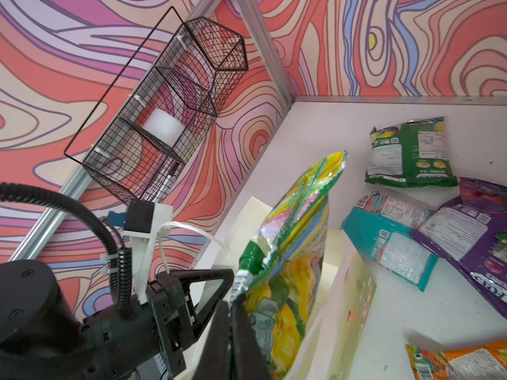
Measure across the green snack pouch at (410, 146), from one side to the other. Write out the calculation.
Actual size ~ 14.0 cm
Edges: (410, 121), (411, 187)
Size in the image = sqrt((411 - 410)**2 + (187 - 121)**2) = 66 px
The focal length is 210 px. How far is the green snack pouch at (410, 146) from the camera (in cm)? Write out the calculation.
Distance = focal length * actual size / size in the image = 210 * 14.0 / 66 = 44.5 cm
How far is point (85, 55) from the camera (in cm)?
40.4
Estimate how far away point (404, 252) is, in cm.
35.2
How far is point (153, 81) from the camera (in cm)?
46.0
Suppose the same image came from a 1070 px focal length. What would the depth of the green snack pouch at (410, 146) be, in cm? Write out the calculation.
Distance = focal length * actual size / size in the image = 1070 * 14.0 / 66 = 227.0 cm
